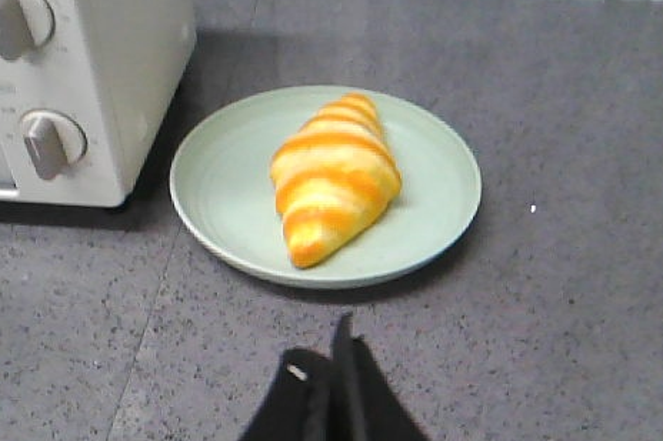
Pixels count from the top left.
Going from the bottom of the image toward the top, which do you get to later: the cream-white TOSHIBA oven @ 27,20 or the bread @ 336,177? the cream-white TOSHIBA oven
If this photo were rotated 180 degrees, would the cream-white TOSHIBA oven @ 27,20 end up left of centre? no
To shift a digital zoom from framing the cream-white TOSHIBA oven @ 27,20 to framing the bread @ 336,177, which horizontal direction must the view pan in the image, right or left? right
